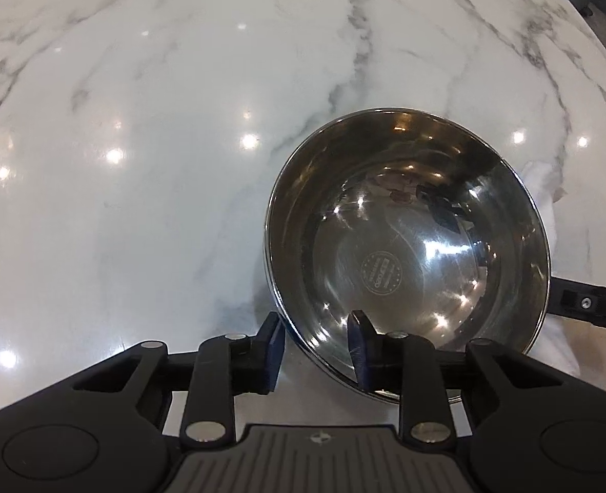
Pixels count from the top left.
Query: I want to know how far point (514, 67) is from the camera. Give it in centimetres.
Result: Somewhere near 29.2 cm.
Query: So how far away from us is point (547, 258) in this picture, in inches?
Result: Point (547, 258) sits about 5.9 in away.
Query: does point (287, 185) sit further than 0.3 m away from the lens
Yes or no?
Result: No
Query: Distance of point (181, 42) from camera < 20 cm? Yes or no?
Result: No
